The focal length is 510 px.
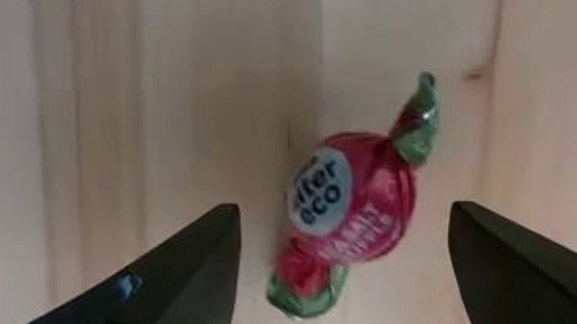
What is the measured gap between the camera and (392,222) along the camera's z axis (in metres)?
0.110

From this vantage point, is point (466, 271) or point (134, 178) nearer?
point (466, 271)

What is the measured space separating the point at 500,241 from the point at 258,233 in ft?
0.218

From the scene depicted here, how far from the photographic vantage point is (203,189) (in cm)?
13.3

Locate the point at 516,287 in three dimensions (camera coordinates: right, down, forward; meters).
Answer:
(0.036, 0.020, 0.080)

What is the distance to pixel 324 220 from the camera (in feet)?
0.361

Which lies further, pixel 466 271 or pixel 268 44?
pixel 268 44

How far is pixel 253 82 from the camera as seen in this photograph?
128 mm

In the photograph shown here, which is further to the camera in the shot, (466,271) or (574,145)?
(574,145)

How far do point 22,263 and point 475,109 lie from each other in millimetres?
123

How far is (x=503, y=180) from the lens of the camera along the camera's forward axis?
0.135m

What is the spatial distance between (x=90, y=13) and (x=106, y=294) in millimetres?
80

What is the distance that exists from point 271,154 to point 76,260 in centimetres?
5.7

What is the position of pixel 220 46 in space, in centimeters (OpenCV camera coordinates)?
(-1.6, -2.8, 12.6)

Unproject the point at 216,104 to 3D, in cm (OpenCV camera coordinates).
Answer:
(-1.8, -1.4, 12.9)

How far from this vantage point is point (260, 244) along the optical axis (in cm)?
13.6

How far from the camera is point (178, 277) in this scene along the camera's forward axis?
7.3 cm

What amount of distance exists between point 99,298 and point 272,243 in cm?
7.2

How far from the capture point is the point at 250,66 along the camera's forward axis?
127 mm

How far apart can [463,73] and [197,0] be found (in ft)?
0.226

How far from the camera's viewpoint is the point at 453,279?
0.140m
